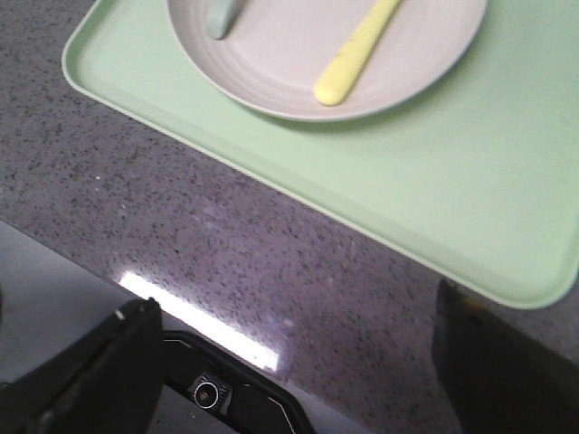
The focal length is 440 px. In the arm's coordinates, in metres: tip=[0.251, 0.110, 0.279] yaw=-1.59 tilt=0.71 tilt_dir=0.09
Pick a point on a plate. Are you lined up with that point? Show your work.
Plate: pixel (280, 44)
Where the gripper would land, going straight down: (324, 349)
Gap right in the image ≈ -0.022 m
Gap up in the image ≈ 0.219 m
Image right, in the arm's axes = (cos(yaw), sin(yaw)) = (cos(-1.59), sin(-1.59)) = (-0.019, -1.000)
Image up, in the arm's axes = (-sin(yaw), cos(yaw)) = (1.000, -0.019)
Move = gap right × image right + gap up × image up = -0.022 × (-0.019, -1.000) + 0.219 × (1.000, -0.019) = (0.219, 0.018) m
Target = tip + move = (0.251, 0.110) + (0.219, 0.018) = (0.470, 0.128) m
Length of the move = √(0.219² + 0.018²) = 0.220 m
Lined up (within 0.02 m)? 0.220 ≥ 0.02, so no
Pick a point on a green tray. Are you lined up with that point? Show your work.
Green tray: pixel (459, 176)
Where the gripper would land, going straight down: (324, 349)
Gap right in the image ≈ 0.094 m
Gap up in the image ≈ 0.107 m
Image right, in the arm's axes = (cos(yaw), sin(yaw)) = (cos(-1.59), sin(-1.59)) = (-0.019, -1.000)
Image up, in the arm's axes = (-sin(yaw), cos(yaw)) = (1.000, -0.019)
Move = gap right × image right + gap up × image up = 0.094 × (-0.019, -1.000) + 0.107 × (1.000, -0.019) = (0.105, -0.096) m
Target = tip + move = (0.251, 0.110) + (0.105, -0.096) = (0.356, 0.014) m
Length of the move = √(0.105² + (-0.096)²) = 0.142 m
Lined up (within 0.02 m)? 0.142 ≥ 0.02, so no
